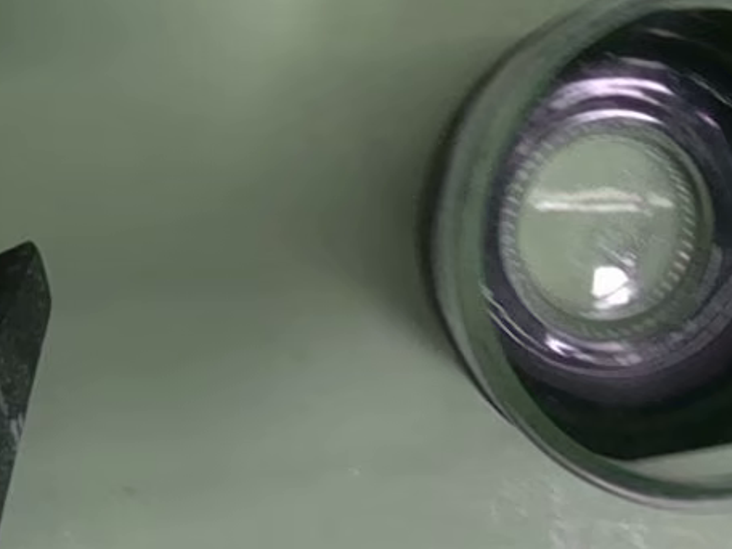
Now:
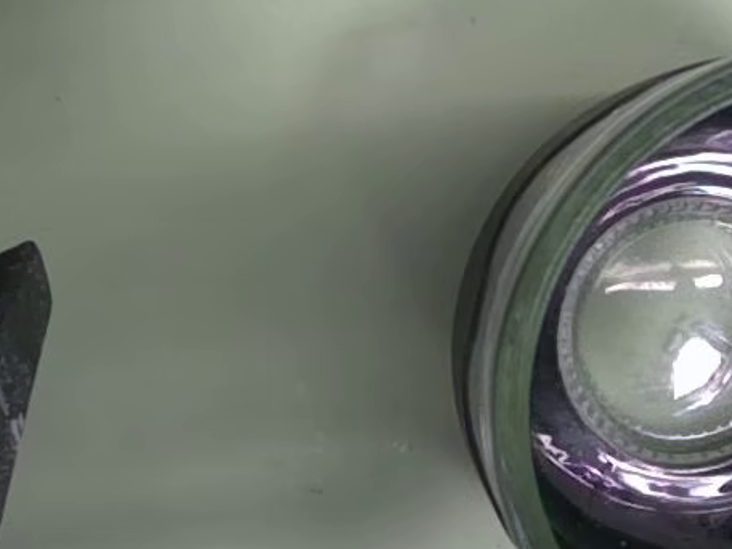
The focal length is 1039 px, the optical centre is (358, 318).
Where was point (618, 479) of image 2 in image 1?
[557, 349]
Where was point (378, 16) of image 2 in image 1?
out of view
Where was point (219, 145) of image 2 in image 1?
[228, 62]
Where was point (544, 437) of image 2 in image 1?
[489, 308]
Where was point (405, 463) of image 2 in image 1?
[374, 332]
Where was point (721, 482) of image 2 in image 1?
[640, 350]
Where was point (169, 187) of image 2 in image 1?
[186, 95]
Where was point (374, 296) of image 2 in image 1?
[352, 191]
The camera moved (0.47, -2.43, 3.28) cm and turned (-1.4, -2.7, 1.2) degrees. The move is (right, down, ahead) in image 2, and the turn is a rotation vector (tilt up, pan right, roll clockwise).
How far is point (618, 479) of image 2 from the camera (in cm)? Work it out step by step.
Match in image 1: (557, 349)
Lens distortion: small
Corrected for the turn = (557, 349) rotated by (1.4, 2.7, -1.2) degrees = (609, 319)
Disparity in y = 319 - 479 = -160 px
Pixels from centre = 319 - 318 = 1 px
Depth = (focal length * move down - pixels from centre * move ahead) / disparity = (1039 * (-2.43) - 1 * 3.28) / (-160) = (-2524.77 - 3.28) / (-160) = -2528.05 / (-160) = 15.8 cm
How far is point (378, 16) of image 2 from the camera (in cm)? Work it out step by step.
Match in image 1: out of view, so can't triangulate
Estimated depth ~ 15.0 cm
